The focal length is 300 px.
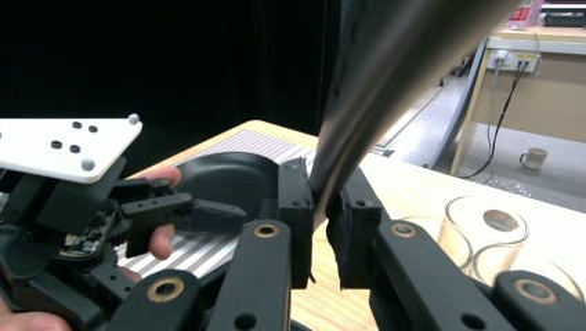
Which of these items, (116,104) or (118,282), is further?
(116,104)

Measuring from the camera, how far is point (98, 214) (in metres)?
0.171

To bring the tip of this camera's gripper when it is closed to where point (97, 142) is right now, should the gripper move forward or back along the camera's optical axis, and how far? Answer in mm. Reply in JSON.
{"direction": "forward", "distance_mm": 35}

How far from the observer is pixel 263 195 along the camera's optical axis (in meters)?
0.465

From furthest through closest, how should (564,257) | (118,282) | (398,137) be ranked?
(398,137)
(564,257)
(118,282)

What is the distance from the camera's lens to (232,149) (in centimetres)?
61.6

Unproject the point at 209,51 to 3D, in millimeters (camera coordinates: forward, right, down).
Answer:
(1350, -370, -519)

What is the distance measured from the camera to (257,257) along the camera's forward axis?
0.205ft

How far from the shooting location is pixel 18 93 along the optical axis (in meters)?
0.863

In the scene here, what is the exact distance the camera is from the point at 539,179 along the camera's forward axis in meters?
1.587

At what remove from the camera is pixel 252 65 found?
5.193ft

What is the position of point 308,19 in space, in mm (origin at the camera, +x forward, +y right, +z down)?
(1363, 80, -669)

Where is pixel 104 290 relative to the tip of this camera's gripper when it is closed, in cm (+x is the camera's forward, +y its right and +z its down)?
(3.6, -10.2, 5.4)

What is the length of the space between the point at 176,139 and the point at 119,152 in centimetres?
126.8

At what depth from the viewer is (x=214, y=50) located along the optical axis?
137.1 centimetres

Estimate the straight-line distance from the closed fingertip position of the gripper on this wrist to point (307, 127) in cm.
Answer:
154.9

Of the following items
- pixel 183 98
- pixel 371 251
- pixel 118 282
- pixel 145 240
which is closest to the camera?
pixel 371 251

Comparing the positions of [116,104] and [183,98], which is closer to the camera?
[116,104]

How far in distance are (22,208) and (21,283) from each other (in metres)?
0.034

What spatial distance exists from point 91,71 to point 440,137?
2.018 metres

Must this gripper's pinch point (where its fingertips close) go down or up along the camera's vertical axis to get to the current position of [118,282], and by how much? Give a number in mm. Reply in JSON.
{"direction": "down", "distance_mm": 51}

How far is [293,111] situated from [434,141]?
1038 millimetres

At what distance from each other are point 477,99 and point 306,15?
35.46 inches

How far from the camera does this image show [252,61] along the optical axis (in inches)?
61.97

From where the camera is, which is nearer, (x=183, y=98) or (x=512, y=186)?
(x=183, y=98)

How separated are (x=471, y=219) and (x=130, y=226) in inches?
11.36

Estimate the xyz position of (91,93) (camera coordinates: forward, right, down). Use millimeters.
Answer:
(1013, -679, -250)
